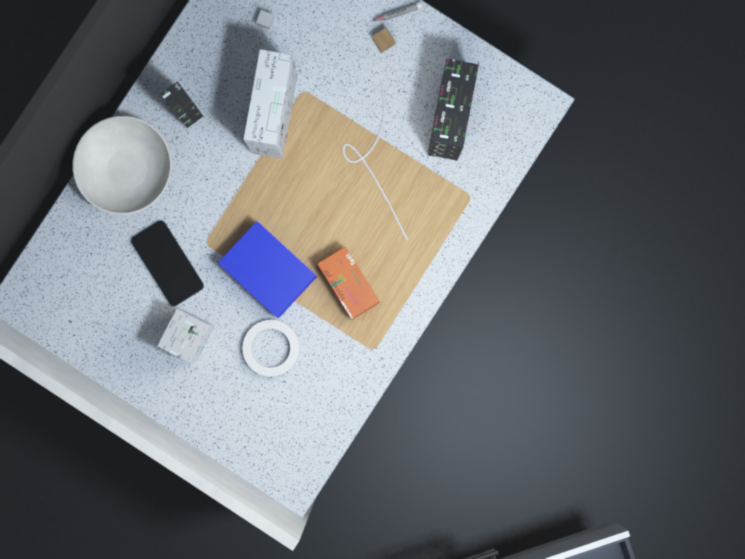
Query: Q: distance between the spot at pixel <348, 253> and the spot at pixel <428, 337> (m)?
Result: 0.77
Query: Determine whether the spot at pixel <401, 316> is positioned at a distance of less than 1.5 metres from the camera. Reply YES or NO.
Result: NO.
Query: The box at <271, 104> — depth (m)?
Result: 2.75
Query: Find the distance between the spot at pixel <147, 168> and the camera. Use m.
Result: 2.95
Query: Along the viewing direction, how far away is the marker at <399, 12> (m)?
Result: 2.95
